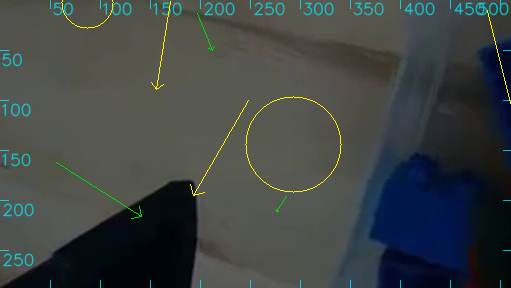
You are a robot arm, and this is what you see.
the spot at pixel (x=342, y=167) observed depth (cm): 21.8
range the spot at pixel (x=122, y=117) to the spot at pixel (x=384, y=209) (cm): 11.8
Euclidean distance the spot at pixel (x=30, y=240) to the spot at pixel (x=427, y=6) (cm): 19.6
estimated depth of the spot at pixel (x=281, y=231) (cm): 23.1
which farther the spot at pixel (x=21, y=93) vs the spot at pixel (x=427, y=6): spot at pixel (x=21, y=93)
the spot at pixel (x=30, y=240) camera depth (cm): 27.3
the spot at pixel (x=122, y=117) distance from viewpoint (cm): 24.6
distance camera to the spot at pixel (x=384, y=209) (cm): 18.0
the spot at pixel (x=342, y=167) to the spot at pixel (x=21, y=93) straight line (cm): 14.3
